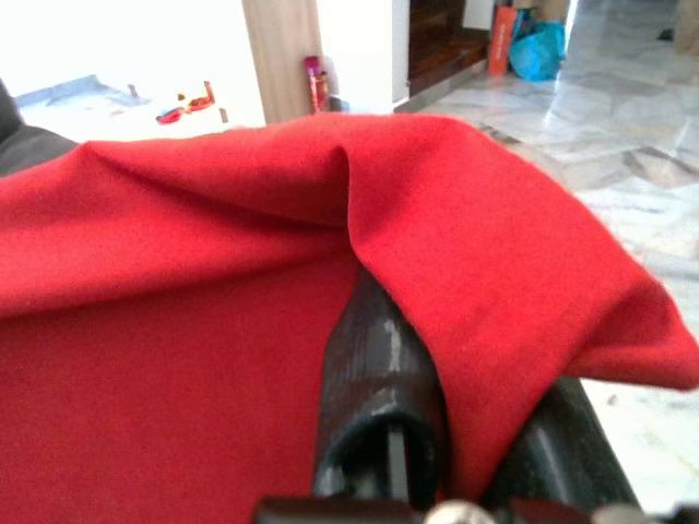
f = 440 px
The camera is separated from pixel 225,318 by 97 millimeters.
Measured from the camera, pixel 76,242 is 92 millimeters away.
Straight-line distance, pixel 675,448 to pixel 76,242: 1073 millimeters.
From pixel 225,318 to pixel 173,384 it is 22 millimeters.
